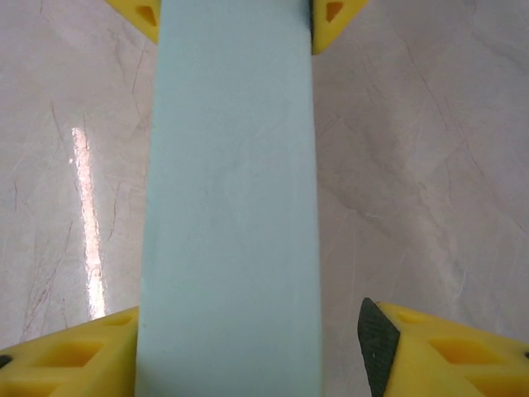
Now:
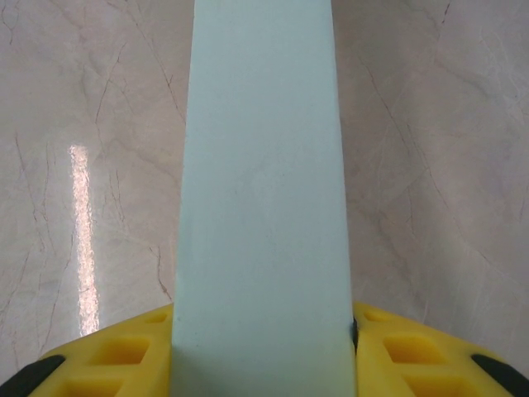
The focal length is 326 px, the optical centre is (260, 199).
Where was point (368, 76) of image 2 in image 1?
[405, 49]
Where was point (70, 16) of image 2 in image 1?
out of view
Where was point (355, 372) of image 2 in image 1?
on the gripper
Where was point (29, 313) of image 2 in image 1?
[76, 281]
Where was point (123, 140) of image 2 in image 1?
hidden
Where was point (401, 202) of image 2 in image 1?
[439, 173]
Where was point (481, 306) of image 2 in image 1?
[517, 273]
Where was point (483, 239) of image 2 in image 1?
[519, 209]
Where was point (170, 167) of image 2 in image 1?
hidden
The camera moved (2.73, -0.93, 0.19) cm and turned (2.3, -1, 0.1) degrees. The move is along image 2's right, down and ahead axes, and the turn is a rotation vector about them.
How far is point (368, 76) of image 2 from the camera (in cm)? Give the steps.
In image 1: (405, 49)
Lens distortion: small
Without the rotation = (405, 49) rotated by (-2.3, 1, -0.1) degrees = (409, 63)
Parallax in x = 409 - 368 = 41 px
Pixels from centre = 409 - 260 = 149 px
Depth = (focal length · move right - pixels from centre · move ahead) / parallax = (326 · 2.73 - 149 · 0.19) / 41 = (889.98 - 28.31) / 41 = 861.67 / 41 = 21.0 cm
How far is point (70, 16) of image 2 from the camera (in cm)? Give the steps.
In image 1: out of view, so can't triangulate
Depth by eye ≈ 22.2 cm
